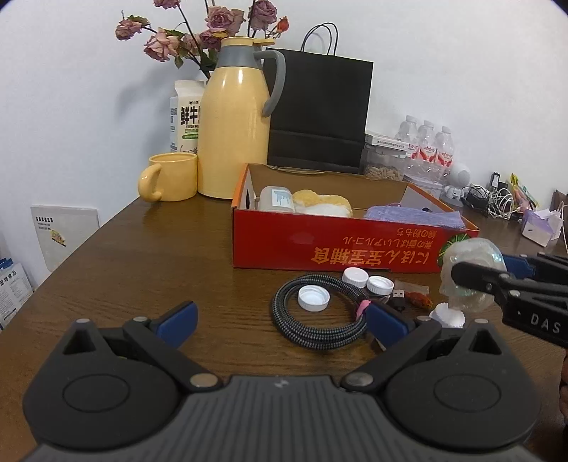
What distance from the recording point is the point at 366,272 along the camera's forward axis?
0.991ft

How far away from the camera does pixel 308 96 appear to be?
1.771ft

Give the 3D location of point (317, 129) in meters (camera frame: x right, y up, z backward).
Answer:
(0.080, 0.246, -0.569)

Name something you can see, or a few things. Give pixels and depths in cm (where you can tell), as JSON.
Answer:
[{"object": "coiled braided cable", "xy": [320, 320]}, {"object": "box", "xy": [337, 245], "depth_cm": 28.2}, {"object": "yellow thermos", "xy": [234, 135], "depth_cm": 43.5}]

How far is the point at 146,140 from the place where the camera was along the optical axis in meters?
0.67

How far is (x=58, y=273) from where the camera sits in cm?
23.0

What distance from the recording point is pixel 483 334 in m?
0.07

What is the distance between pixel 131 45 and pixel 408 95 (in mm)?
825

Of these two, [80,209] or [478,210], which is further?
[80,209]

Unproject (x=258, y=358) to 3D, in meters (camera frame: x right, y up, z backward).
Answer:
(-0.018, -0.092, -0.187)

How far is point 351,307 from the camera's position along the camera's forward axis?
249mm

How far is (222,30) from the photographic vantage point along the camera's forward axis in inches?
15.16

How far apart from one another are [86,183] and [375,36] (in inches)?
39.91

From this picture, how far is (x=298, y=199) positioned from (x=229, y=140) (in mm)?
173

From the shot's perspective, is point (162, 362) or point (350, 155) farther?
point (350, 155)

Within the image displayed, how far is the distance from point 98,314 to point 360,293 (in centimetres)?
25.3

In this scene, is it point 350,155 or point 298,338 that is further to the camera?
point 350,155

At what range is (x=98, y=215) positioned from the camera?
0.77 m
